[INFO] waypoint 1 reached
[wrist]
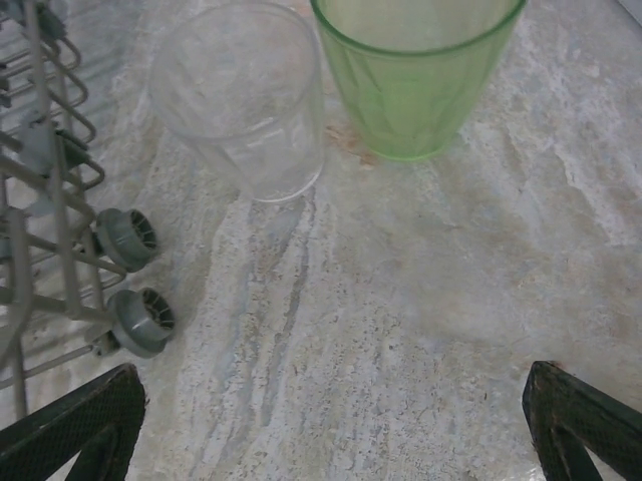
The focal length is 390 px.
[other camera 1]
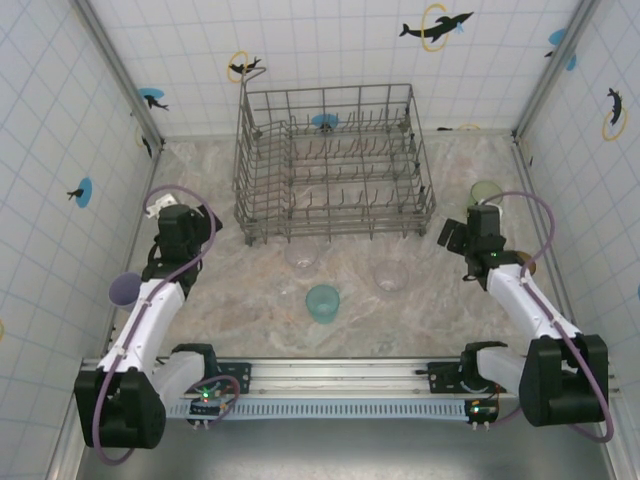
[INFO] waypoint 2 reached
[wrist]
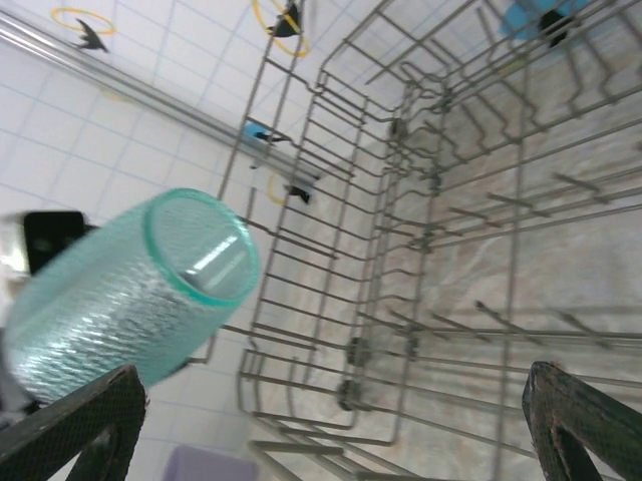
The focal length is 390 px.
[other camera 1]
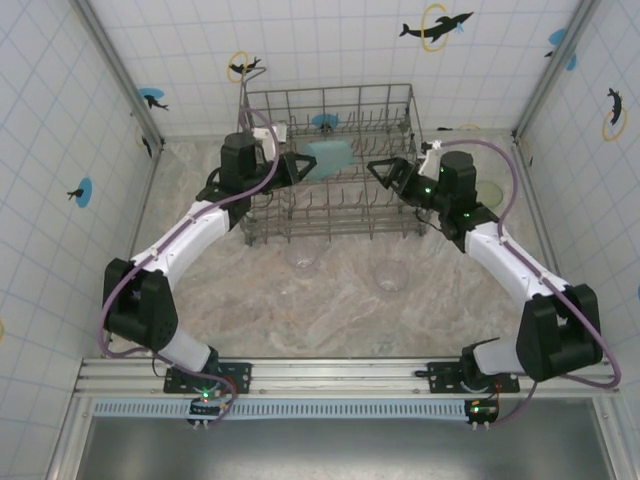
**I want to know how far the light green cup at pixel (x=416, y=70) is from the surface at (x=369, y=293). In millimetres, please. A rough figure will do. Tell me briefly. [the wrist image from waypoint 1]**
I get 106 mm.

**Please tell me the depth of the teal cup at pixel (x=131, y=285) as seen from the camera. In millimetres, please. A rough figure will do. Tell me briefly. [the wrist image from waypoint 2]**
Roughly 137 mm from the viewpoint.

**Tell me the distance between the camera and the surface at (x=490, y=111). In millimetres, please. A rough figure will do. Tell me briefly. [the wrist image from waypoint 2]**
That's 471 mm.

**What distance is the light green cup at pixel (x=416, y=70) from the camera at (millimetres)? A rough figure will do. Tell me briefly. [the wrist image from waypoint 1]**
Looks like 140 mm.

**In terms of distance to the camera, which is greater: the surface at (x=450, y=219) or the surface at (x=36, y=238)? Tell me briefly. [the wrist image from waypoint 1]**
Looks like the surface at (x=450, y=219).

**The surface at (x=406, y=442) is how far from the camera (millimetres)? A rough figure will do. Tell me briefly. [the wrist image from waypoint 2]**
Roughly 396 mm.

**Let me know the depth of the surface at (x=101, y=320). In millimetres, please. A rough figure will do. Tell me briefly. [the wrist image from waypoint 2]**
Roughly 144 mm.

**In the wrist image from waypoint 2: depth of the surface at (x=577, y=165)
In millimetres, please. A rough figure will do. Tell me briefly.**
It's 346 mm away.

